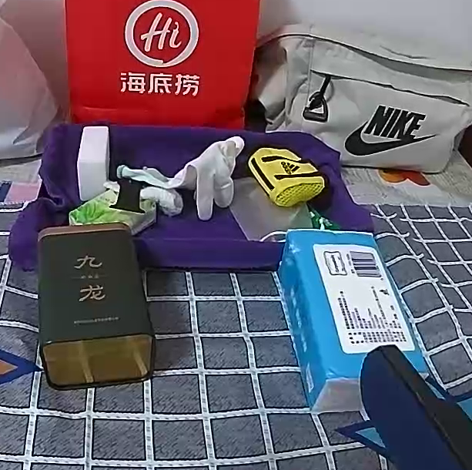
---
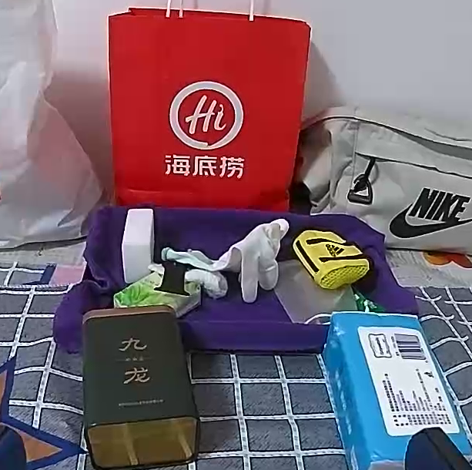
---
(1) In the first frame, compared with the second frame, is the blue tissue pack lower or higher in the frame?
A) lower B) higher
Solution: B)
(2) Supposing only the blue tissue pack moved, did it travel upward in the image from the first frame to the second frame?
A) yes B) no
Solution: B)
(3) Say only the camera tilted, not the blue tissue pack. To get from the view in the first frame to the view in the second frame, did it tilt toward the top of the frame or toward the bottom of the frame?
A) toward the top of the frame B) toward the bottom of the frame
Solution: A)
